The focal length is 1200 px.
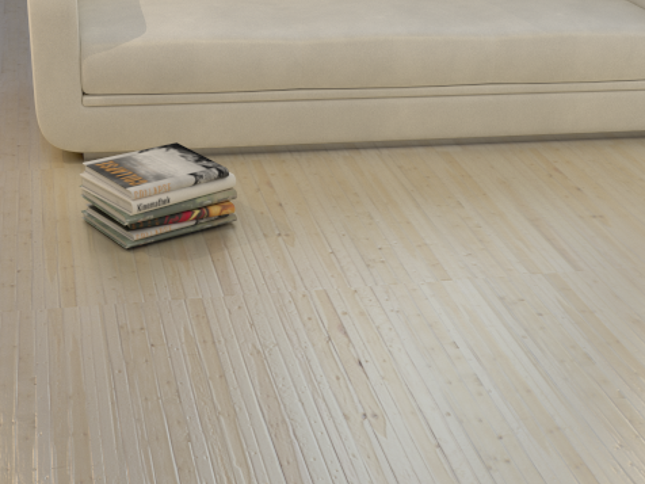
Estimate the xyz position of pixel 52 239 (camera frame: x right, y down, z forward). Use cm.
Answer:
(-69, -1, 309)

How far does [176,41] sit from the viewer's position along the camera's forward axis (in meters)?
3.51

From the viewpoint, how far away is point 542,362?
258 cm

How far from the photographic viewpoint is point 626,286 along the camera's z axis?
2940 mm

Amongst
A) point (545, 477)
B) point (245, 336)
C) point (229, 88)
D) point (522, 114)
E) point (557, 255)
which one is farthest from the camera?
point (522, 114)

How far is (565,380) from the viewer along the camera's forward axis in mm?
2513

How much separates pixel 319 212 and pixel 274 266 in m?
0.37

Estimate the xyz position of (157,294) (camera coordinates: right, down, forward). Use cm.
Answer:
(-38, 12, 282)

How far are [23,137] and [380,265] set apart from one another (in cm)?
137

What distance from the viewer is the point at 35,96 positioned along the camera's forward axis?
3.49 m

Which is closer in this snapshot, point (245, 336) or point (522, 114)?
point (245, 336)

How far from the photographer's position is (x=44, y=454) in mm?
2212

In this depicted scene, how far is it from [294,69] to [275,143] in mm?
236

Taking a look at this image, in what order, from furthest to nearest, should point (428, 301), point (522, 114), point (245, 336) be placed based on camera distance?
1. point (522, 114)
2. point (428, 301)
3. point (245, 336)

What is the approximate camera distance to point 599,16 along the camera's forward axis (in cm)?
391

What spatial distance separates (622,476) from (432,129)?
1792 mm

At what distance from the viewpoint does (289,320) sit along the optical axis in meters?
2.72

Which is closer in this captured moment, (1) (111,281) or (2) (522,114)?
(1) (111,281)

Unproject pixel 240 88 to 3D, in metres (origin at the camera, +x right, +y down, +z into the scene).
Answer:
(-0.24, -0.45, 3.60)

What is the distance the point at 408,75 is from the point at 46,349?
1583 mm

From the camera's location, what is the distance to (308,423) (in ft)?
7.65

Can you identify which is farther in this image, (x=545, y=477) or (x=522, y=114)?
(x=522, y=114)

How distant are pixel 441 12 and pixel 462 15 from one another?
0.23 feet
